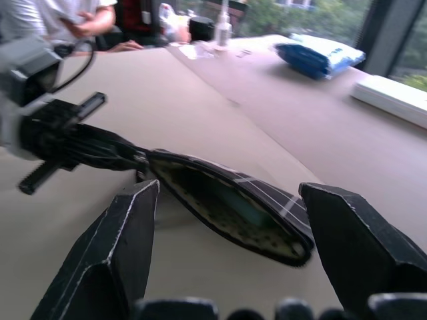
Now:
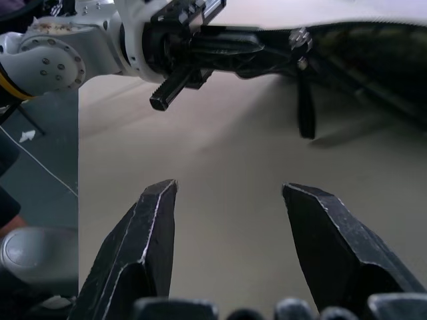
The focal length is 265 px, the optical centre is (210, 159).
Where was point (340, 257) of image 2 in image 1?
on the gripper
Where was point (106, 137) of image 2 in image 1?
out of view
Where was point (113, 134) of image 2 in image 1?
out of view
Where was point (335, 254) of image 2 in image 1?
on the gripper
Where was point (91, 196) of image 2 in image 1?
out of view
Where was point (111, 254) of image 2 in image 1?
on the gripper
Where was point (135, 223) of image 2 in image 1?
on the gripper
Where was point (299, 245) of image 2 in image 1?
on the gripper
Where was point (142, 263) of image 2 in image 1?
on the gripper
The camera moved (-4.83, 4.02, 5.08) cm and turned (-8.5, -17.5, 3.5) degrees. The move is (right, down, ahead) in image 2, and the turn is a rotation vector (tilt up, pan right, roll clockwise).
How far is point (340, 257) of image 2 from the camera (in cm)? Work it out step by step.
Match in image 1: it moves with the camera, so can't triangulate
Depth ≈ 6.4 cm
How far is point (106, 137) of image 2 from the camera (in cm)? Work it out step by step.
Match in image 1: out of view, so can't triangulate
Depth ≈ 28.5 cm
